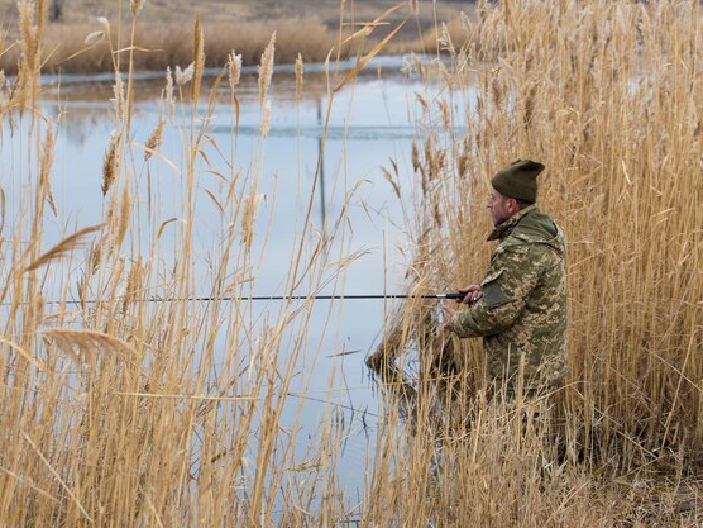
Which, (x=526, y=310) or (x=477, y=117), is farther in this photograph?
(x=477, y=117)

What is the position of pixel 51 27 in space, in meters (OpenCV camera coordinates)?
(-5.33, -4.20, 42.44)

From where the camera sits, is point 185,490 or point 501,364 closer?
point 185,490

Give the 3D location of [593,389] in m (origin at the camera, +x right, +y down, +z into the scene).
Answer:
(0.91, 0.47, 8.98)

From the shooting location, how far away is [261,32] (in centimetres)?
4372

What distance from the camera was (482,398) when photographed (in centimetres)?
662

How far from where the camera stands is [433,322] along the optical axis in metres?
12.0

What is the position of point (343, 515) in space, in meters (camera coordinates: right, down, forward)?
(-0.02, 0.67, 6.33)

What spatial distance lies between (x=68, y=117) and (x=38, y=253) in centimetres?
2698

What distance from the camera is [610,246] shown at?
28.3 ft

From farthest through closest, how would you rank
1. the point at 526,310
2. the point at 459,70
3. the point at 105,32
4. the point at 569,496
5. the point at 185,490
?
the point at 459,70, the point at 526,310, the point at 569,496, the point at 185,490, the point at 105,32

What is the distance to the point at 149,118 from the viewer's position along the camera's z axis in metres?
28.9

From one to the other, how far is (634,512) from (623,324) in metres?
1.19

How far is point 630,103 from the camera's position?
10125 mm

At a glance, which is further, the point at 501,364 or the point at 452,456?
the point at 501,364

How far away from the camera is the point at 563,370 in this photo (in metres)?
7.97

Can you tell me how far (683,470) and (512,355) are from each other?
1125 millimetres

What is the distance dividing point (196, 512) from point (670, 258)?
13.7 feet

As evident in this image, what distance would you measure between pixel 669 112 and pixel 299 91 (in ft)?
15.2

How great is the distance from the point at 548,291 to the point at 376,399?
3.47m

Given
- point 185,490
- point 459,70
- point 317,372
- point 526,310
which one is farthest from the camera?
point 317,372

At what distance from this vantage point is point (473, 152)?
10.6m

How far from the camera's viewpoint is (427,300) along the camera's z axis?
11.8 metres
